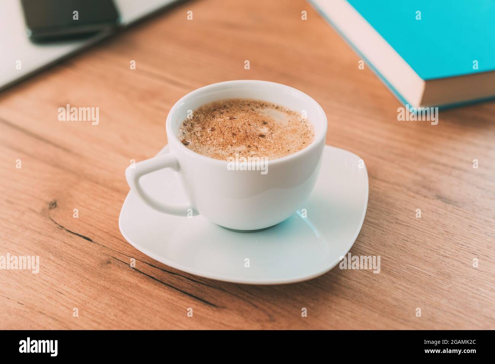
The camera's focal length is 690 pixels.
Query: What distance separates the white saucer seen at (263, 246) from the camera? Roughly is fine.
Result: 16 inches
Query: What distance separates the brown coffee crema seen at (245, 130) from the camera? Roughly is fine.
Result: 16 inches
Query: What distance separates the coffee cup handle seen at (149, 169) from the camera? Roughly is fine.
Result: 15 inches
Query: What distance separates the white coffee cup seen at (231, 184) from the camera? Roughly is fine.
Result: 15 inches
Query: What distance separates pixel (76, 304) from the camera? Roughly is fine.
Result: 15 inches
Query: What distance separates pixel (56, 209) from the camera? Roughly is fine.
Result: 18 inches
